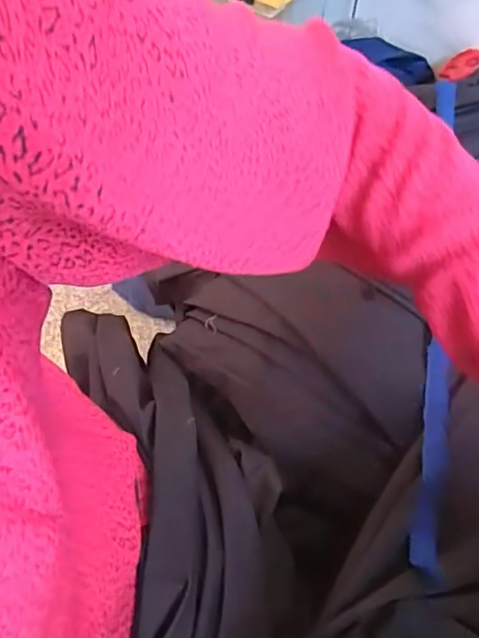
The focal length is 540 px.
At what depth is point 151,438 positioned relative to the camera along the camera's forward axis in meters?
0.504

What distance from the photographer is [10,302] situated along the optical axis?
18.2 centimetres

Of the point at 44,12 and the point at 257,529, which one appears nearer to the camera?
the point at 44,12

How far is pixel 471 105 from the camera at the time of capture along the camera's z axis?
2.021 ft

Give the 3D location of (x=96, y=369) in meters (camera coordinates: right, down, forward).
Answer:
(-0.152, 0.050, 0.584)

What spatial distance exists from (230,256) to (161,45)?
8.6cm

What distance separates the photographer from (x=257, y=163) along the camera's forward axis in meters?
0.223

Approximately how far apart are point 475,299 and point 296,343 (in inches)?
11.86

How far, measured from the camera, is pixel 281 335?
1.779ft

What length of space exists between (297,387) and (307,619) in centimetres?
18.8

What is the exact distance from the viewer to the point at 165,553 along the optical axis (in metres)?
0.435

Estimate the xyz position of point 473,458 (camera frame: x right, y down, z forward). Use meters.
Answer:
(0.202, 0.117, 0.481)

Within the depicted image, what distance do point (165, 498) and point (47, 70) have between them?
39.9 cm

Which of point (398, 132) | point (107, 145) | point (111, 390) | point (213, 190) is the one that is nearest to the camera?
point (107, 145)

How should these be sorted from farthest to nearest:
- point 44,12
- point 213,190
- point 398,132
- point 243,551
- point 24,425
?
point 243,551 > point 398,132 > point 213,190 > point 24,425 > point 44,12

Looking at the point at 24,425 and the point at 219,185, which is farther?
the point at 219,185

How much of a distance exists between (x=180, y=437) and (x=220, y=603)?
0.131 m

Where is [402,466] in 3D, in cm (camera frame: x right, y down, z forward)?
(14.6, 12.8, 49.9)

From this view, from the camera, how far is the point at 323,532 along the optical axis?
0.513 m

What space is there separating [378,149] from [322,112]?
0.118ft

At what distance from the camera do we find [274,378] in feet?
1.761

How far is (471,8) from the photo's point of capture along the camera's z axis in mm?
1169

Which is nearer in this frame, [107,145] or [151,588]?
[107,145]
